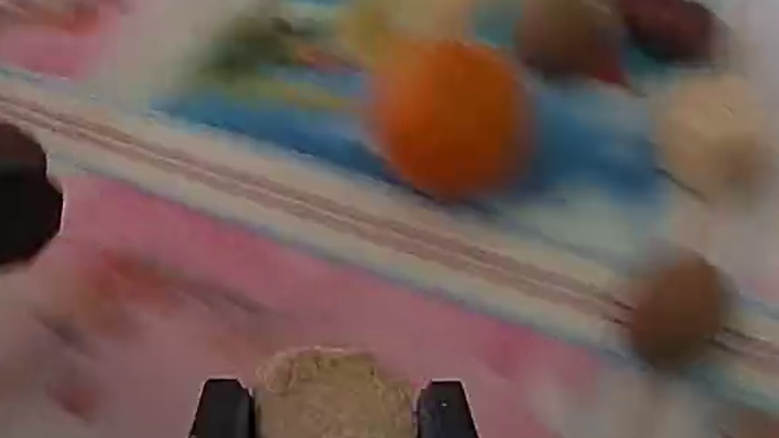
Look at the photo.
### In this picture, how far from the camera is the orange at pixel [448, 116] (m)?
0.161

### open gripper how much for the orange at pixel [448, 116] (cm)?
3.2

